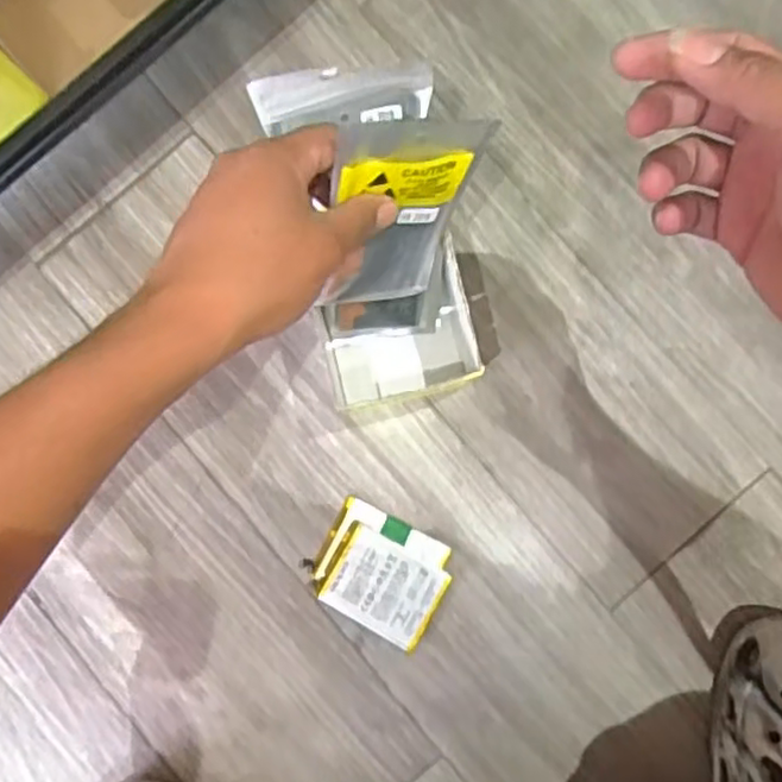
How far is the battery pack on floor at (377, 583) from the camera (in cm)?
56.8
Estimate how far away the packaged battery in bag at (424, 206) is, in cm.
43.9
